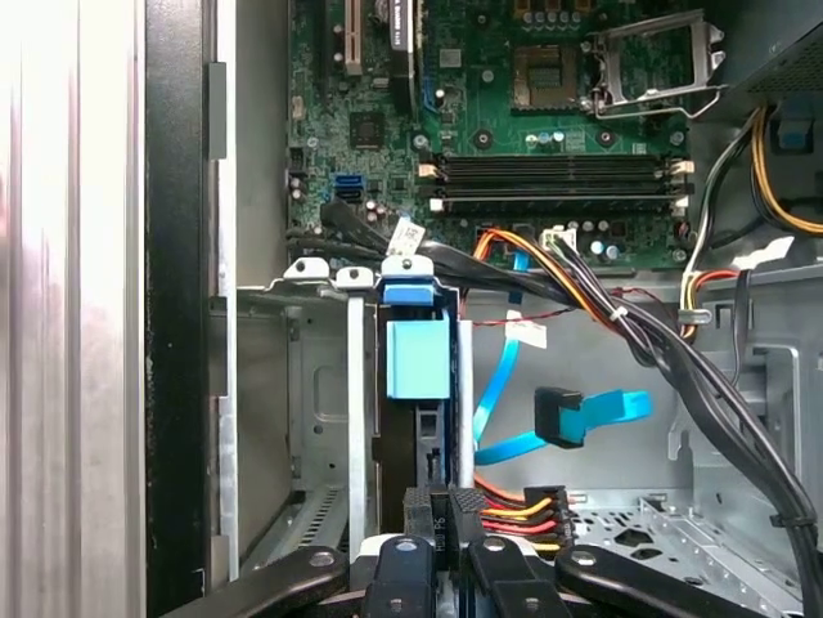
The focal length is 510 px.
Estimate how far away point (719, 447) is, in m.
0.204
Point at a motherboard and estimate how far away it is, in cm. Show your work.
Pixel: (444, 115)
Edge pixels: (289, 135), (687, 135)
Size in pixels = 687 - 289 = 398 px
Real size ≈ 24.2 cm
Depth = focal length * real size / size in pixels = 510 * 24.2 / 398 = 31.0 cm
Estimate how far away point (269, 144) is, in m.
0.278
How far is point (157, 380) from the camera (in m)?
0.156
